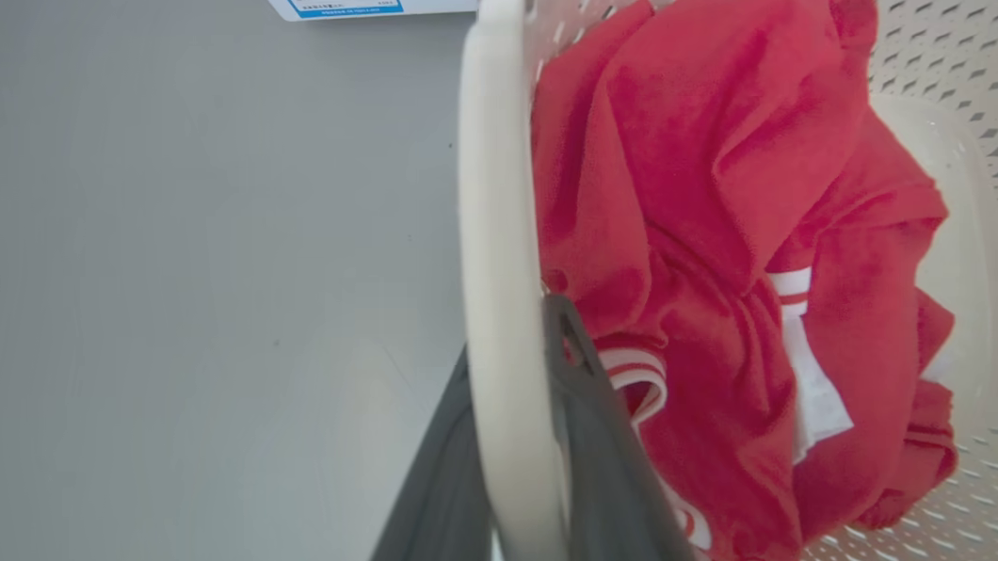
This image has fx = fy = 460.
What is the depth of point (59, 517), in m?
0.20
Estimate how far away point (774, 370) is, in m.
0.14
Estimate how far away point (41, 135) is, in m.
0.22
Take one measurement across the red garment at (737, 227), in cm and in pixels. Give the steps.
Physical size ~ 17.1 cm
Opposite edges: (665, 9), (837, 525)
Size in the image = sqrt((837 - 665)**2 + (525 - 9)**2) = 544 px
